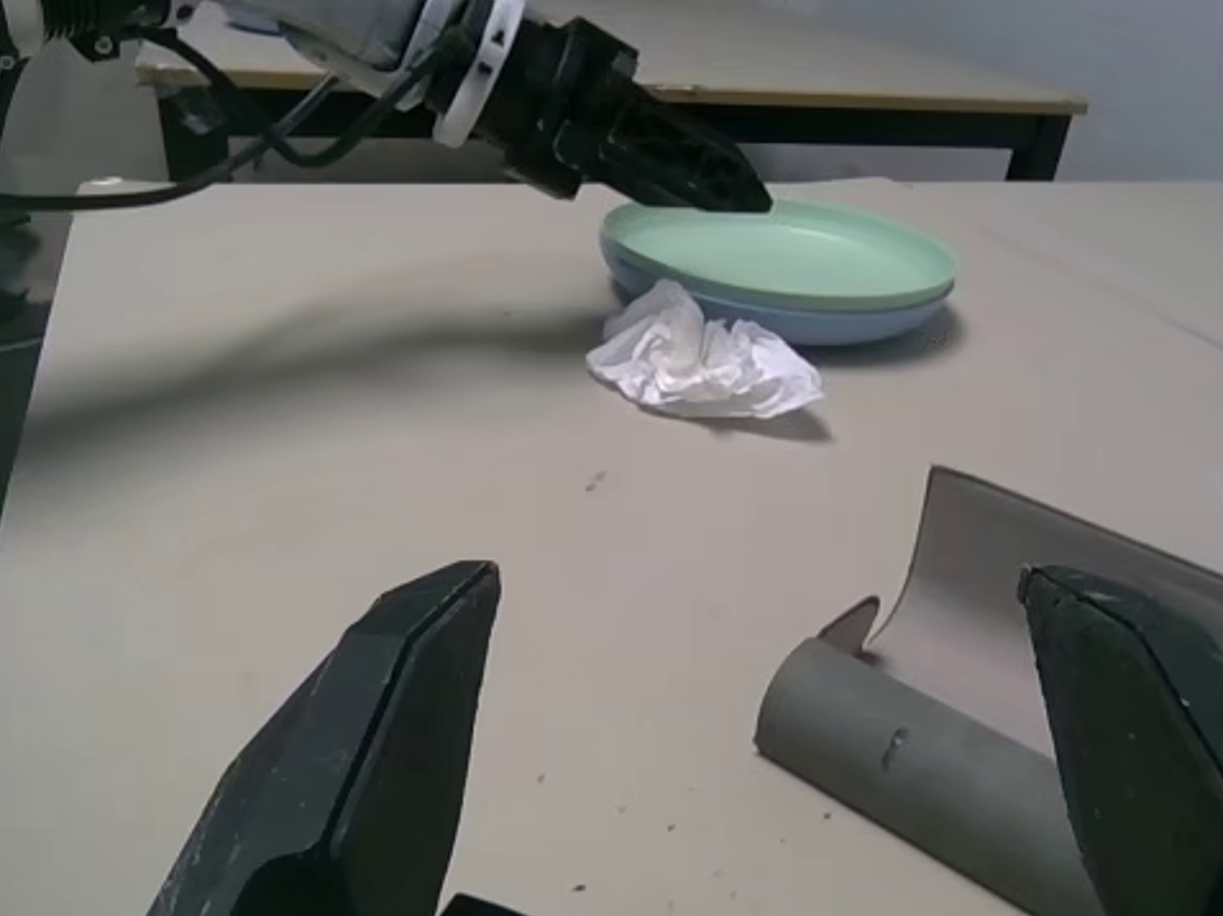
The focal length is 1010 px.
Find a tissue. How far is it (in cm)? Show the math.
Location: (686, 364)
Opposite edges: (684, 416), (732, 323)
Span in pixels = √((732 - 684)² + (416 - 323)²) = 105 px
Actual span ≈ 4.5 cm
Distance = focal length · actual span / span in pixels = 1010 · 4.5 / 105 = 43.3 cm
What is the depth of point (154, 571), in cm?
27.9
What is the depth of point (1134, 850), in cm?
9.5
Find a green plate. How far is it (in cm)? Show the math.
Location: (796, 257)
Opposite edges: (601, 242), (956, 265)
Span in pixels = √((956 - 601)² + (265 - 242)²) = 356 px
Actual span ≈ 18.8 cm
Distance = focal length · actual span / span in pixels = 1010 · 18.8 / 356 = 53.3 cm
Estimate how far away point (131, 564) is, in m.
0.282
